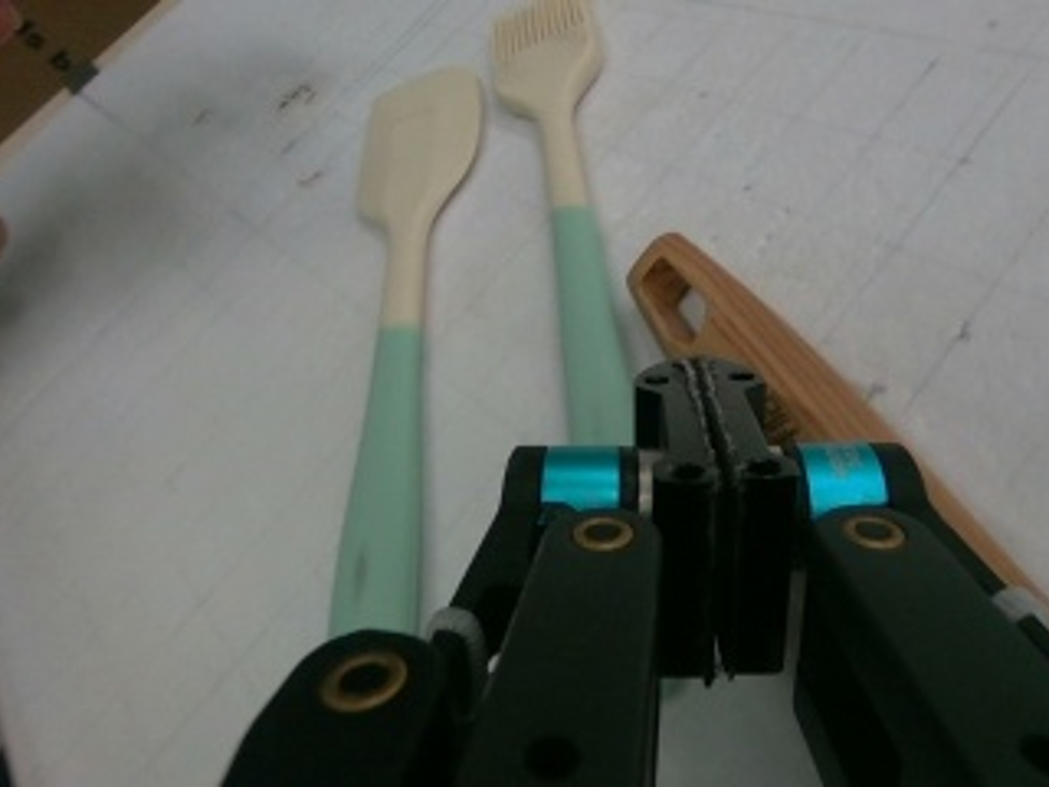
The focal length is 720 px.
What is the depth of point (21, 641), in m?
0.17
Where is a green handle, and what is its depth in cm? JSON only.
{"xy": [591, 345], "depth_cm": 14.2}
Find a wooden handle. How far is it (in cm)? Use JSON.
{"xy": [821, 411], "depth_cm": 10.0}
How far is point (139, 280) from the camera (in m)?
0.24
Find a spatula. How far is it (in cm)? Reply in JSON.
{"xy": [424, 122], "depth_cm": 21.1}
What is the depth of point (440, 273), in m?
0.18
